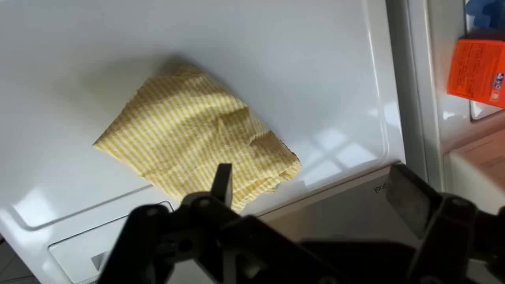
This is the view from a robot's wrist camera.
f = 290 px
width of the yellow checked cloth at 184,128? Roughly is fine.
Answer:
Roughly 23 cm.
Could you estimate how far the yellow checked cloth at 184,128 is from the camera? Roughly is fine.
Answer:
Roughly 41 cm.
